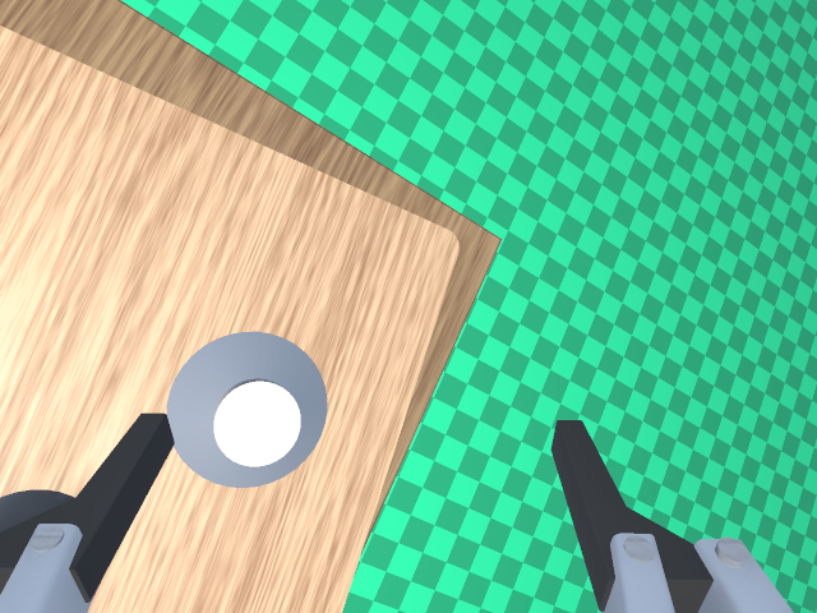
Which way and how far, horizontally and vertically, to line the fingers up with pixel (180, 77), in centimetres?
13.0 left, 3.9 up
Relative to the gripper's current aim, how far over and up or down is pixel (83, 162), in centimetres?
17.5 left, 0.1 up
Teleop check — nudging the hand 4 cm forward, would it still be short of the bottle at (247, 410)? Return a boolean.
true
Is the bottle at (247, 410) to the gripper's left or to its right?
left
Determine how far the end effector tips are from pixel (135, 351). Use centimetres. Just the number.
23.7
From the tips of the fingers, how far forward along the approach axis is pixel (83, 162), in centimetres? Just the number.
21.2
